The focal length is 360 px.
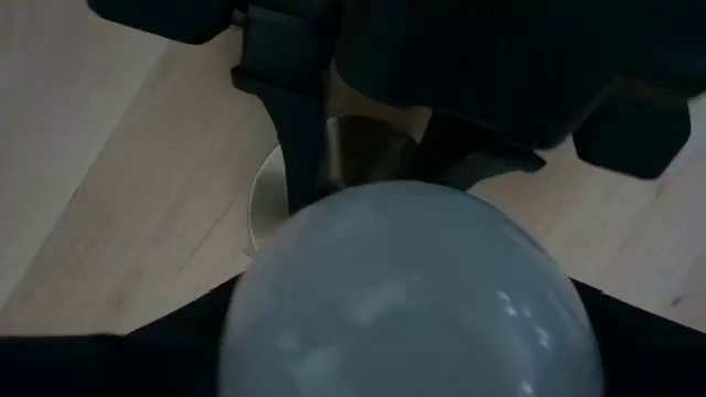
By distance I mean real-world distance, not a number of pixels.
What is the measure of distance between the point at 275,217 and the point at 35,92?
129mm

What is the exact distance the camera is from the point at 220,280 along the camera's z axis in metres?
0.19

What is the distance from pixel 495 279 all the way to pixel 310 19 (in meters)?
0.09

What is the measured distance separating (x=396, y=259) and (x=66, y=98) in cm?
19.2

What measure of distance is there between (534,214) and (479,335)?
0.16 m

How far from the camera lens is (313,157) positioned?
13.3 cm

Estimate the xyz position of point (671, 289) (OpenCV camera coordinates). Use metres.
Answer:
(0.190, 0.054, 0.212)

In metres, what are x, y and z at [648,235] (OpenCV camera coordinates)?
(0.171, 0.021, 0.206)

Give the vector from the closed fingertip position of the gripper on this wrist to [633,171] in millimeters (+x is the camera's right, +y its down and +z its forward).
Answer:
(84, -28, 11)

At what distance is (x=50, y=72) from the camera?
0.556ft

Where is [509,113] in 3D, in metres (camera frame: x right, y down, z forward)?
(0.027, -0.015, 0.062)

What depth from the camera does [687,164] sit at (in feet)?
0.66

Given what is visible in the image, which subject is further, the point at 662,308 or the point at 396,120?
the point at 662,308

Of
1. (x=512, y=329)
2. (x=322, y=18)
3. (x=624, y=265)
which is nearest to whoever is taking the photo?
(x=512, y=329)

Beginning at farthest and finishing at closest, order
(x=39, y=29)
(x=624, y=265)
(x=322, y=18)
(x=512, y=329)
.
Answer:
(x=624, y=265)
(x=39, y=29)
(x=322, y=18)
(x=512, y=329)

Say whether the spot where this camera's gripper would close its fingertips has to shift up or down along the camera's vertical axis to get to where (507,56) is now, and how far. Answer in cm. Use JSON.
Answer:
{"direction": "up", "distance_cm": 4.1}

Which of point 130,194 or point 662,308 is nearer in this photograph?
point 130,194

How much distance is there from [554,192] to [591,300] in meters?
0.14

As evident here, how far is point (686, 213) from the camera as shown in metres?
0.21

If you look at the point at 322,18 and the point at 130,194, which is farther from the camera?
the point at 130,194

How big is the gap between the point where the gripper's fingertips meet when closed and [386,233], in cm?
4.6

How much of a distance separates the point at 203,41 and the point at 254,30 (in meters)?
0.01

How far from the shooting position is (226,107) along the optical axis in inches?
7.00

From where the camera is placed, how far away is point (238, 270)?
0.625ft

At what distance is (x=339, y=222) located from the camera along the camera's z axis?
69mm

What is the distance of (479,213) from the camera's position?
69mm

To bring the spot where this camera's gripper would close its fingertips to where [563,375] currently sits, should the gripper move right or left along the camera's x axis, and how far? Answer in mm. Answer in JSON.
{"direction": "right", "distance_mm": 24}
